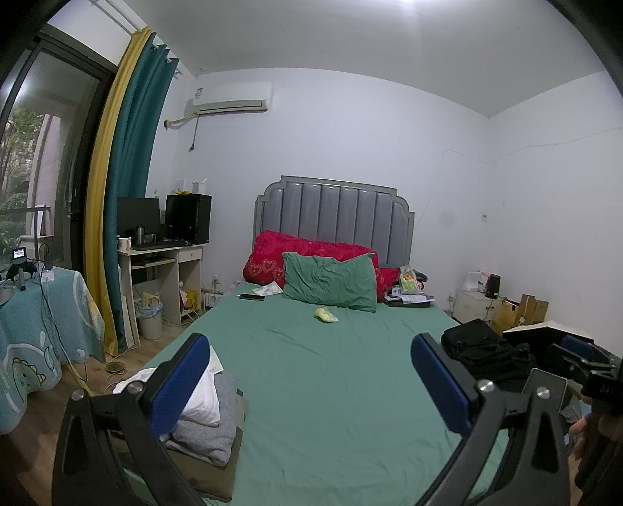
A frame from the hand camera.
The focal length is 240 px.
What's the z-distance of pixel (507,245) from the camera?
approx. 2.11 m
How far is pixel (234,449) from where the picture was taken?
approx. 0.38 m
Which lies at a shorter distance from the camera: pixel (382,441) or pixel (139,247)?
pixel (382,441)
What is the direct line distance between pixel (382,441) and pixel (507,245)?
approx. 2.80 m
At what distance from the camera does pixel (496,211) appear?
approx. 2.21 m
What distance separates pixel (270,301) from the camera?
approx. 1.49 m
